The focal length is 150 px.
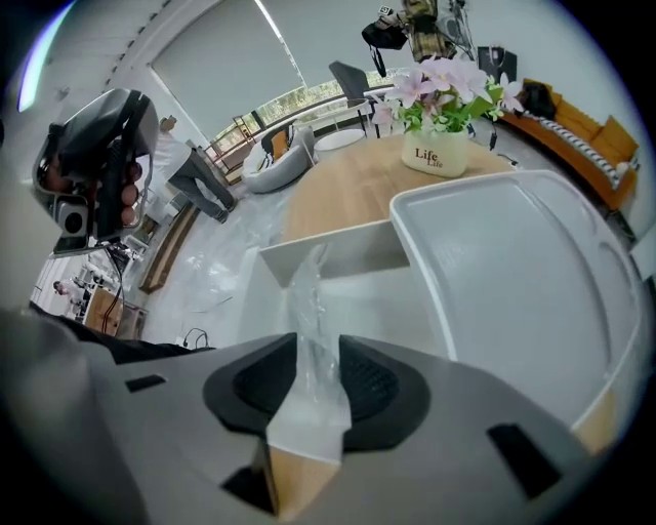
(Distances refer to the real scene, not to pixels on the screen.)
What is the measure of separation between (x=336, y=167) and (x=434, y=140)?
226mm

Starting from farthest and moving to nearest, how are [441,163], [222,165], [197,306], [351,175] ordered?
[222,165], [197,306], [351,175], [441,163]

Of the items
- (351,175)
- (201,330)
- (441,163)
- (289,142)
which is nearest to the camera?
(441,163)

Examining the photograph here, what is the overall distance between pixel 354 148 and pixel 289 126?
1.729m

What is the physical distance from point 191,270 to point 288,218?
69.42 inches

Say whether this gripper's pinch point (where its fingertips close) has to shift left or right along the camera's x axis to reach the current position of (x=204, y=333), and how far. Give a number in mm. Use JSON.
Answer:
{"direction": "left", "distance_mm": 852}

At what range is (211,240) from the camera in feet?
5.050

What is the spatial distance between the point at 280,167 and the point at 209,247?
1.126 m

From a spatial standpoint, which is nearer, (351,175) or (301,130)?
(351,175)

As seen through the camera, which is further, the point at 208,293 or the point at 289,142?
the point at 289,142

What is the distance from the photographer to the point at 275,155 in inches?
59.33

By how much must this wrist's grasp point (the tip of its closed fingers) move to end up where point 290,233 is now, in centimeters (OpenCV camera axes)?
(-5.5, -11.0, 20.0)

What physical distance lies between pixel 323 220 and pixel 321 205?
0.046 metres

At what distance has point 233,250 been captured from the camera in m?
1.273

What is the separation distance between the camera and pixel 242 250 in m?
1.223

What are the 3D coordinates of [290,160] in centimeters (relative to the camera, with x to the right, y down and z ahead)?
(-28.7, -94.4, 128.0)

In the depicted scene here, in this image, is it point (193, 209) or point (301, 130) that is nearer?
point (301, 130)

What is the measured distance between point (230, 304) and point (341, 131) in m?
1.838

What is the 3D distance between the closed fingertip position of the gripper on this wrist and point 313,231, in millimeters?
201

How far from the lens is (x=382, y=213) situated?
0.227m

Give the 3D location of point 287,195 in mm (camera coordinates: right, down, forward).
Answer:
(-323, -632, 1391)

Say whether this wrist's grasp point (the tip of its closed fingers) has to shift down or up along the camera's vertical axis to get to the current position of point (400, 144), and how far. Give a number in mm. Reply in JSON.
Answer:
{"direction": "up", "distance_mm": 344}

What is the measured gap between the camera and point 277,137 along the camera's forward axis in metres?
1.480

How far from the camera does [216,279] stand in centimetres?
116.1

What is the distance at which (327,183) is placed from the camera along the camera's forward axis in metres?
0.332

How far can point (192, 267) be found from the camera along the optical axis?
1446 mm

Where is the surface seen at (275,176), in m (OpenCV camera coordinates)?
(-0.450, -0.827, 1.367)
